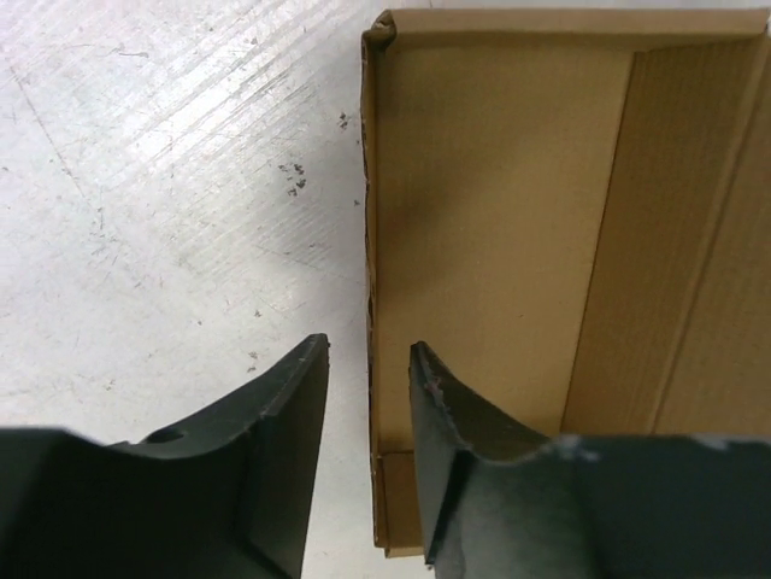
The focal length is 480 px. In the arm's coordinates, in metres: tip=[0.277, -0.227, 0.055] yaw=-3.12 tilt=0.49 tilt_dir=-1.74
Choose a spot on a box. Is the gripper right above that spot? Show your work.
Box: at (569, 162)
Going straight down, the gripper lands at: (361, 296)
Offset right in the image ≈ 0.075 m
Offset up in the image ≈ 0.051 m
Image right, in the arm's axes = (cos(yaw), sin(yaw)) = (cos(-3.12), sin(-3.12)) = (-1.000, -0.022)
Image up, in the arm's axes = (-sin(yaw), cos(yaw)) = (0.022, -1.000)
Move = offset right × image right + offset up × image up = 0.075 × (-1.000, -0.022) + 0.051 × (0.022, -1.000) = (-0.074, -0.053) m
New position = tip + move = (0.277, -0.227) + (-0.074, -0.053) = (0.203, -0.280) m
Distance to move = √((-0.074)² + (-0.053)²) = 0.091 m
Lined up (within 0.02 m)? 0.091 ≥ 0.02, so no
